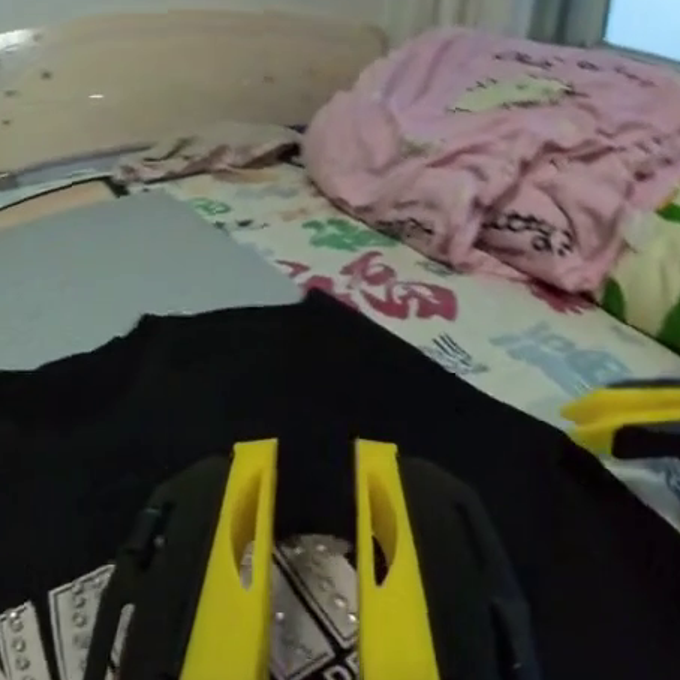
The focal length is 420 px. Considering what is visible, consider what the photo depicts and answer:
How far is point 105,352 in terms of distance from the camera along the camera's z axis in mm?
408

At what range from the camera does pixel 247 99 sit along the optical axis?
1.880 m

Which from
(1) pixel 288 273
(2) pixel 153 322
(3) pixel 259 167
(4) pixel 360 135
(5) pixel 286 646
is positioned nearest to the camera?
(5) pixel 286 646

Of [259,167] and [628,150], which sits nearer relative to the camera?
[628,150]

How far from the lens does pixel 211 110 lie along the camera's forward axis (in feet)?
5.935

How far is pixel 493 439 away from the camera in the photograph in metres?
0.341

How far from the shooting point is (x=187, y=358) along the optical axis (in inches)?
15.78

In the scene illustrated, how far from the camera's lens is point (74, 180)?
1.307m

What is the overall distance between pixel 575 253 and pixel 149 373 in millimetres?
675

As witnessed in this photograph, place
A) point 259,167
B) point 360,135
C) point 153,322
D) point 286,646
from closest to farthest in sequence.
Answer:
point 286,646 < point 153,322 < point 360,135 < point 259,167

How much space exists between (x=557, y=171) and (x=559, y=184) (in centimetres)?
3.2

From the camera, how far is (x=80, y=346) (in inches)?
16.72

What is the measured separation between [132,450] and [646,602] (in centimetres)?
40.7

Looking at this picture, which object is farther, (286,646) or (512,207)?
(512,207)

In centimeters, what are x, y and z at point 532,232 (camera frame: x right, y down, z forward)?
(32.9, -19.6, 69.2)

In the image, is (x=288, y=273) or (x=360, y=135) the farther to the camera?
(x=360, y=135)

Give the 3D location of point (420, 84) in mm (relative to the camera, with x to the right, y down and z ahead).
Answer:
(216, -696, 1045)

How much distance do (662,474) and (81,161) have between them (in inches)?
80.59

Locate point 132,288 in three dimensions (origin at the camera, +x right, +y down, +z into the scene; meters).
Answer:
(-0.290, -0.083, 0.559)

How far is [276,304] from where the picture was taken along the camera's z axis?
1.743ft

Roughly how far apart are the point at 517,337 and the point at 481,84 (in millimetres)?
767

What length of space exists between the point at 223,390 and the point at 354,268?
0.362 metres

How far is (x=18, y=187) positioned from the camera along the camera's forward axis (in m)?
1.339
